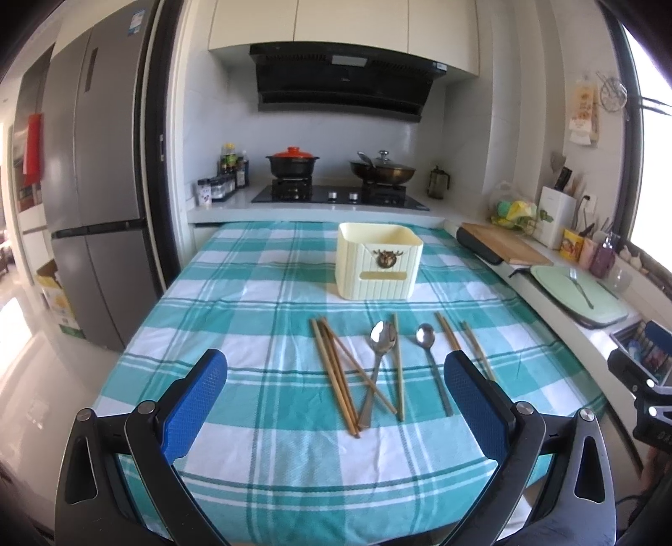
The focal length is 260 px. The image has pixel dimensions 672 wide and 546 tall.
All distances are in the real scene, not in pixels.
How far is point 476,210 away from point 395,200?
0.40m

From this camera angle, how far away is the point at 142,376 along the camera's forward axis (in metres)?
0.29

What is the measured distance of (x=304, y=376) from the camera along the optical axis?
0.34 m

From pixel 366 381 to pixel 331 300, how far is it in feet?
0.68

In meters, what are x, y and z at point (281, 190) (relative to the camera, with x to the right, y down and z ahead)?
(-0.234, -0.390, 1.090)

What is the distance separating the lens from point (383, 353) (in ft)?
1.28

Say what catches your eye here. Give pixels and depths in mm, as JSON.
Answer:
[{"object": "spoon", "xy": [378, 357], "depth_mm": 382}, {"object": "cream holder", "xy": [378, 262], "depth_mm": 482}]

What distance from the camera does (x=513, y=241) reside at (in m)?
0.73

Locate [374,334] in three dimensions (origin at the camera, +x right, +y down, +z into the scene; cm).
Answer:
(6.6, 9.2, 41.3)

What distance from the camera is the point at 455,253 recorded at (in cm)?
78.4

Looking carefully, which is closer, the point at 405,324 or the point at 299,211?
the point at 405,324

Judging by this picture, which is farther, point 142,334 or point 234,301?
point 234,301

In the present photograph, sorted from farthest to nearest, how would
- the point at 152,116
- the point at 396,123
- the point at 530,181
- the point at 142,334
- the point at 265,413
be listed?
the point at 396,123 > the point at 530,181 > the point at 152,116 > the point at 142,334 > the point at 265,413

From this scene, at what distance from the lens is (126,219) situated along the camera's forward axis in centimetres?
78.3

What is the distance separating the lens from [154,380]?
0.29 metres

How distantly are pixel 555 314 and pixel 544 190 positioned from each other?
71.6cm

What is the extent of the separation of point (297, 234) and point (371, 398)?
0.61 m

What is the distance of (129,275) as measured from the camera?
900 mm
